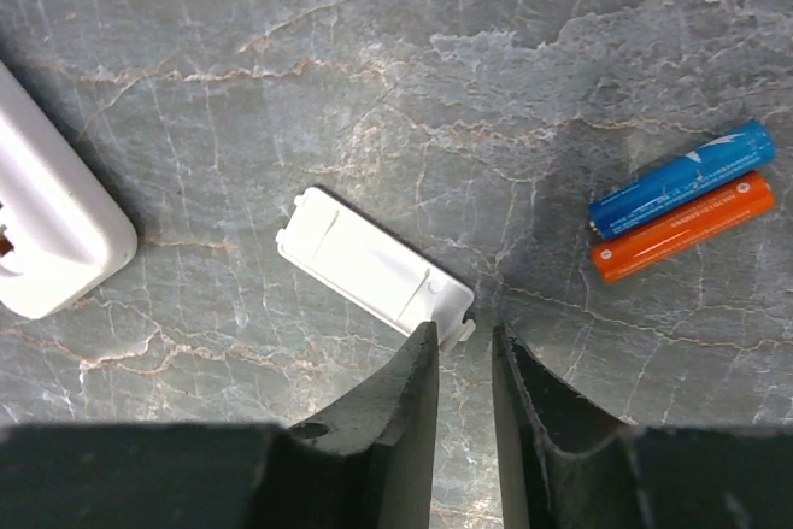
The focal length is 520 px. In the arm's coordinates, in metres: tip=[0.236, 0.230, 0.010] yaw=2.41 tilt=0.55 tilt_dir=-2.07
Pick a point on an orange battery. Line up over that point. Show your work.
Orange battery: at (738, 201)
Going straight down, the gripper lands at: (467, 326)
Error right in the image ≈ 0.065 m
Error up in the image ≈ 0.041 m
Image right, in the arm's axes = (cos(yaw), sin(yaw)) = (cos(2.41), sin(2.41)) = (-0.744, 0.668)
Image up, in the arm's axes = (-sin(yaw), cos(yaw)) = (-0.668, -0.744)
Move = error right · image right + error up · image up = 0.065 · (-0.744, 0.668) + 0.041 · (-0.668, -0.744) = (-0.076, 0.013) m
New position = tip + move = (0.236, 0.230) + (-0.076, 0.013) = (0.160, 0.243) m
Length of the move = √((-0.076)² + 0.013²) = 0.077 m
Lined up to begin with (within 0.02 m)? 0.077 ≥ 0.02, so no
